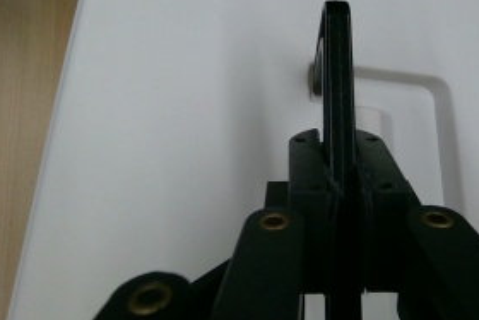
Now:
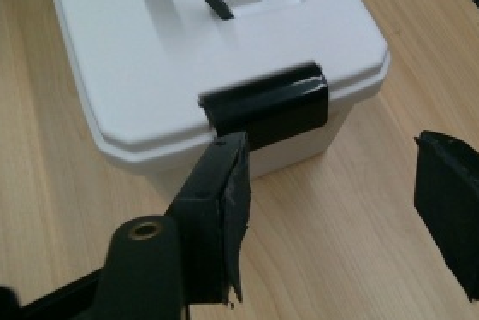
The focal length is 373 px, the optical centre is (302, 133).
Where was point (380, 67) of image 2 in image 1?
hidden
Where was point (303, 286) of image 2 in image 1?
out of view
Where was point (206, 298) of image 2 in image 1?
on the gripper
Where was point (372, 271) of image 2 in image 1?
out of view
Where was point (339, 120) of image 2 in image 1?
hidden
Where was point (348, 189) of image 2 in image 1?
hidden
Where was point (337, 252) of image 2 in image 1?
out of view
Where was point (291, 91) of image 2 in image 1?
hidden
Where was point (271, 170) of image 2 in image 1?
hidden
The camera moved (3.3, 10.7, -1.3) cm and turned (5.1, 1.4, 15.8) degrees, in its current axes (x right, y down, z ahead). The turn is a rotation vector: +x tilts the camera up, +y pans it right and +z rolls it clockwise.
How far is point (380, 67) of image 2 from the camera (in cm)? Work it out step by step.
In image 1: hidden, so can't triangulate
Depth ≈ 22.9 cm
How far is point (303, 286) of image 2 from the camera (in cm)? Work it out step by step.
In image 1: out of view, so can't triangulate
Depth ≈ 29.7 cm
